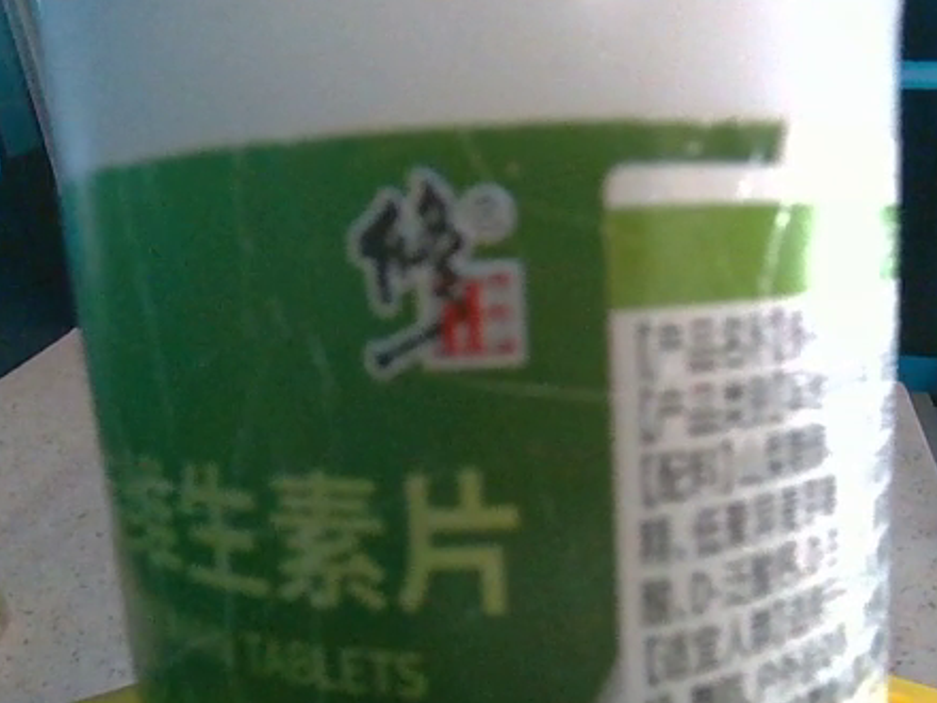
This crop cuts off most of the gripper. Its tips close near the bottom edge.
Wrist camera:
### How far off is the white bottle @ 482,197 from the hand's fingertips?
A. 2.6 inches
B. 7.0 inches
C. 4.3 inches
A. 2.6 inches

